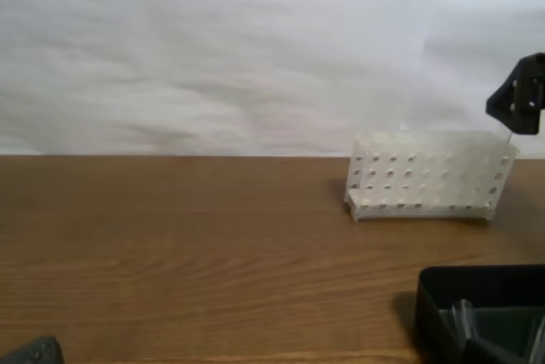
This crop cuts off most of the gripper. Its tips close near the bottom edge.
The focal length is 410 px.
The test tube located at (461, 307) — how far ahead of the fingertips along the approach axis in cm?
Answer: 21.5 cm
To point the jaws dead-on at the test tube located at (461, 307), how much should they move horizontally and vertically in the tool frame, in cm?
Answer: 16.3 cm right, 15.4 cm down
